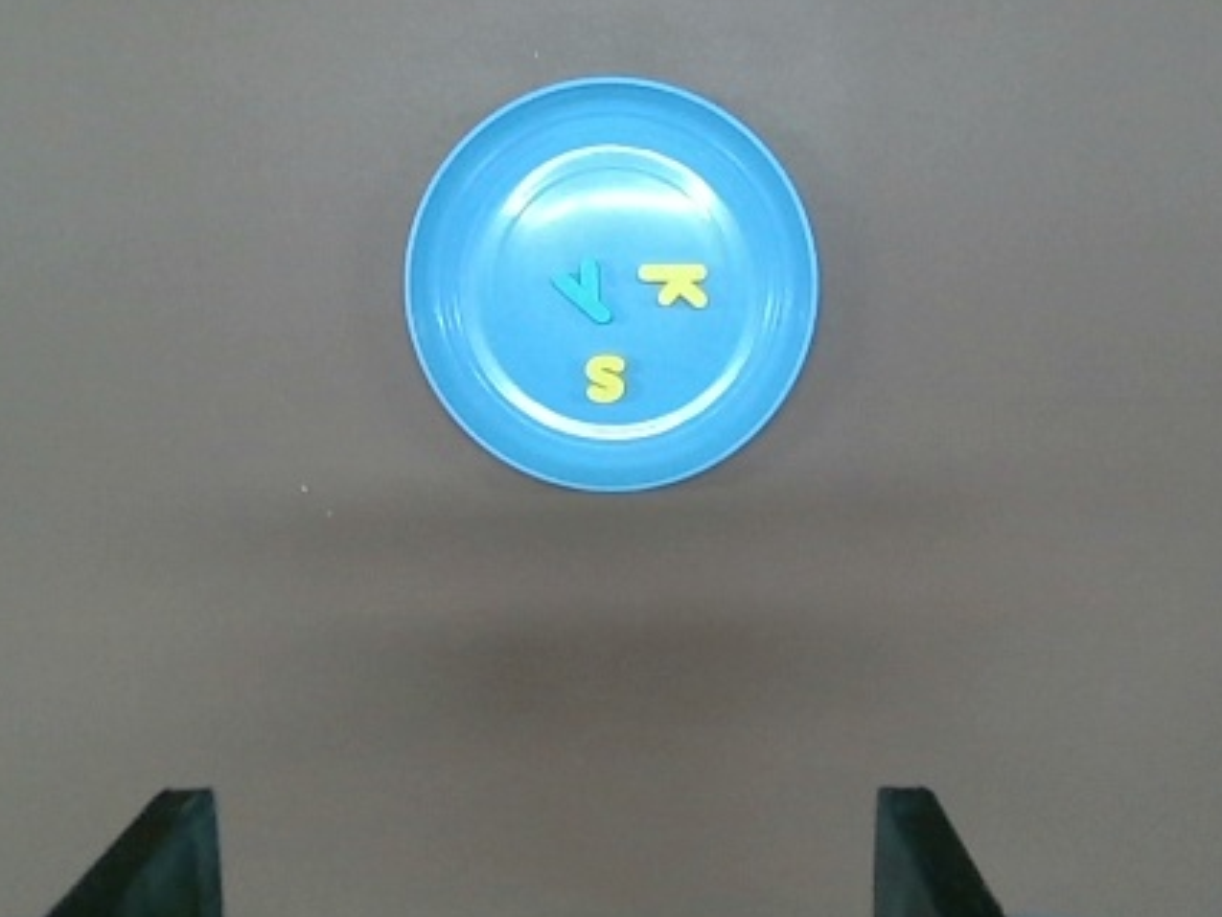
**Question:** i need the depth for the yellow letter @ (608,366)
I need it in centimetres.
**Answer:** 55.1 cm.

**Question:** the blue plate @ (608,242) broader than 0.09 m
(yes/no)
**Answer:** Yes.

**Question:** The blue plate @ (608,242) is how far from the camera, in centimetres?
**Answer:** 54.7 cm.

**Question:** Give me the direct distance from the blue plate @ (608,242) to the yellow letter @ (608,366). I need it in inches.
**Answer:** 2.4 in.

